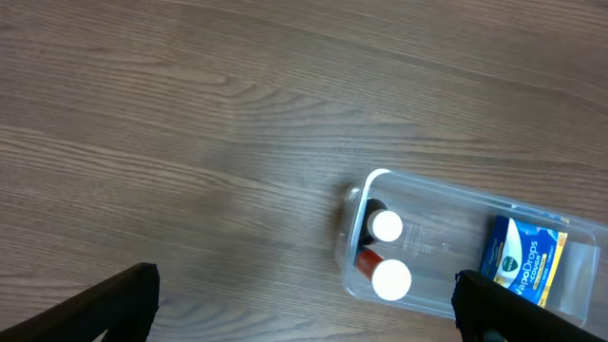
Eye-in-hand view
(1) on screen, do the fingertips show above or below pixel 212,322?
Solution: In the photo, the fingertips are above pixel 212,322.
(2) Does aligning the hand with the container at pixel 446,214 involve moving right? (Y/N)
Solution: Y.
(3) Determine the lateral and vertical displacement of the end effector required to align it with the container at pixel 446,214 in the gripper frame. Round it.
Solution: It's 19 cm to the right and 17 cm down.
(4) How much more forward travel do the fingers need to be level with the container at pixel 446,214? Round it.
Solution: Something like 28 cm.
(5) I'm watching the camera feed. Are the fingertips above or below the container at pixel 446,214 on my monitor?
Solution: The fingertips appear below the container at pixel 446,214 in the photo.
